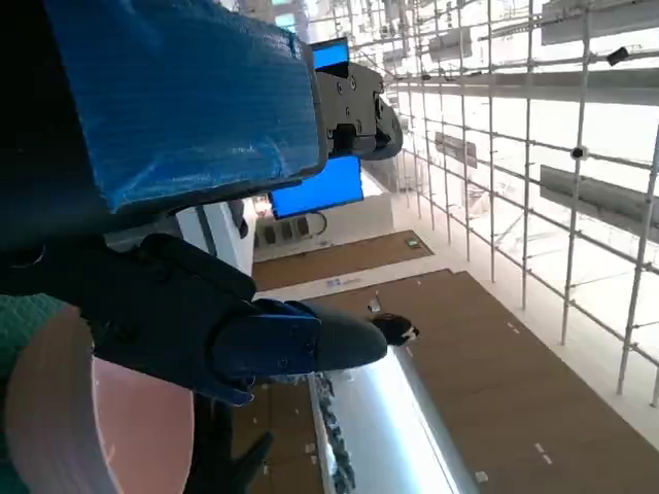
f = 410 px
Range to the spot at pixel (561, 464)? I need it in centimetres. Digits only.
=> 218.1
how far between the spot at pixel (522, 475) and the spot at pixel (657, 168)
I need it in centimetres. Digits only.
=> 197.7
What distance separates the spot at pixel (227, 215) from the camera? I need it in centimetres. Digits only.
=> 130.1
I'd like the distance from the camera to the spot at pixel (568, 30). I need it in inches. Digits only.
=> 108.4
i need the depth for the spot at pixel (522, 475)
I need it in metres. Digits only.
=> 2.160
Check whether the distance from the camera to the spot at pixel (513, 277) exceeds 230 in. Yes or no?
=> no
